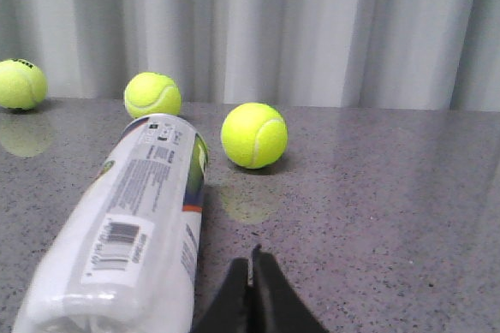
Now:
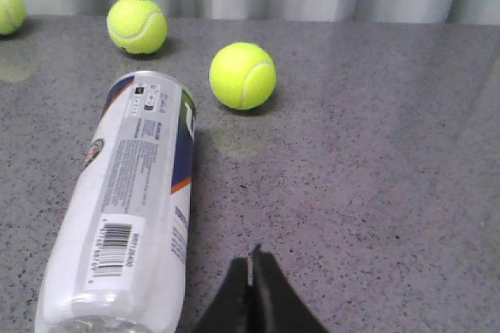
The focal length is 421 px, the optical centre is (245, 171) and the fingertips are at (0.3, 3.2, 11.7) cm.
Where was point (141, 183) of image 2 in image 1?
[152, 193]
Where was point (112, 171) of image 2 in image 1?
[121, 181]
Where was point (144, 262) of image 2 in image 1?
[152, 262]
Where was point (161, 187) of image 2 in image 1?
[172, 202]
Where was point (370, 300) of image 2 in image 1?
out of view
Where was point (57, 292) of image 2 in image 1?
[47, 287]
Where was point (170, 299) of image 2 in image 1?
[177, 315]
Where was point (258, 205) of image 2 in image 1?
[272, 250]
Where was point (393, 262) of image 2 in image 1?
[430, 310]
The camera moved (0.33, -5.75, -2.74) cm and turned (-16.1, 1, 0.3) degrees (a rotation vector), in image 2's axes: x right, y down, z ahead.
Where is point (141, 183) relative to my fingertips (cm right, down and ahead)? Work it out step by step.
Match in image 1: (152, 193)
Lens distortion: small
With the camera's turn undone = (152, 193) rotated by (16.1, -1, -0.3) degrees = (142, 73)
Shift in y = 73 - 183 = -110 px
Pixels from centre = 73 - 171 = -98 px
Depth = (focal length × move down - pixels from centre × move ahead) / shift = (421 × (-5.75) - (-98) × (-2.74)) / (-110) = (-2420.75 - 268.52) / (-110) = -2689.27 / (-110) = 24.4 cm
Right of the camera = (x - centre x) × depth / focal length = (141 - 245) × 24.4 / 421 = -6.0 cm
Down from the camera = (y - centre y) × depth / focal length = (183 - 171) × 24.4 / 421 = 0.7 cm
Offset = (right, down, depth) - fingertips = (-6.0, 0.7, 24.4) - (0.3, 3.2, 11.7) = (-6.3, -2.5, 12.7) cm
Between the fingers? no
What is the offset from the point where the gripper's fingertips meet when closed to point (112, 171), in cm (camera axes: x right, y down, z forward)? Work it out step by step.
Match in image 1: (121, 181)
Lens distortion: small
With the camera's turn undone = (121, 181) rotated by (16.1, -1, -0.3) degrees = (108, 61)
Shift in y = 61 - 171 = -110 px
Pixels from centre = 61 - 171 = -110 px
Depth = (focal length × move down - pixels from centre × move ahead) / shift = (421 × (-5.75) - (-110) × (-2.74)) / (-110) = (-2420.75 - 301.4) / (-110) = -2722.15 / (-110) = 24.7 cm
Right of the camera = (x - centre x) × depth / focal length = (112 - 245) × 24.7 / 421 = -7.8 cm
Down from the camera = (y - centre y) × depth / focal length = (171 - 171) × 24.7 / 421 = 0.0 cm
Offset = (right, down, depth) - fingertips = (-7.8, 0.0, 24.7) - (0.3, 3.2, 11.7) = (-8.1, -3.2, 13.0) cm
Between the fingers? no
